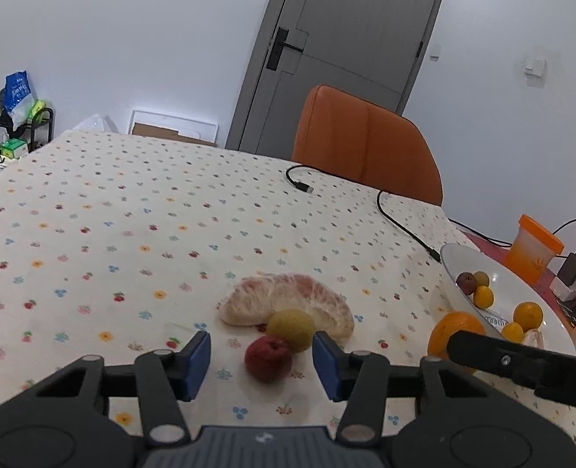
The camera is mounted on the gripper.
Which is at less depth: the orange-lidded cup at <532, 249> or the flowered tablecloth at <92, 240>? flowered tablecloth
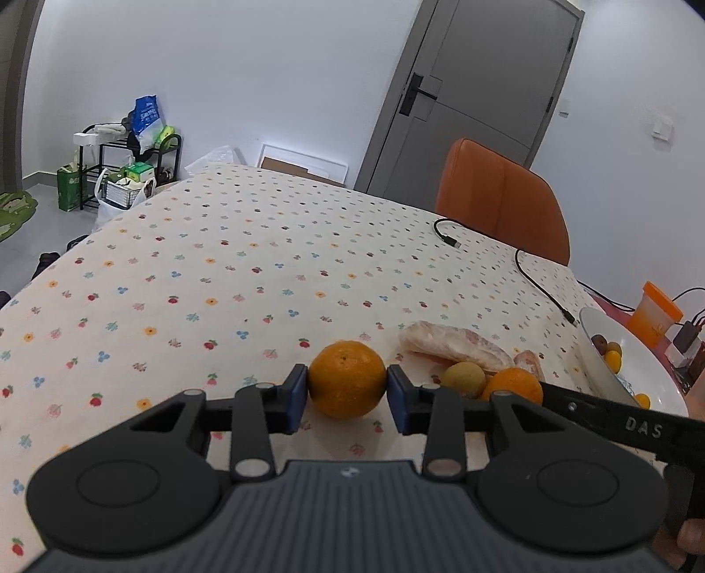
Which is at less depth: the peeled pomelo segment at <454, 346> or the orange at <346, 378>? orange
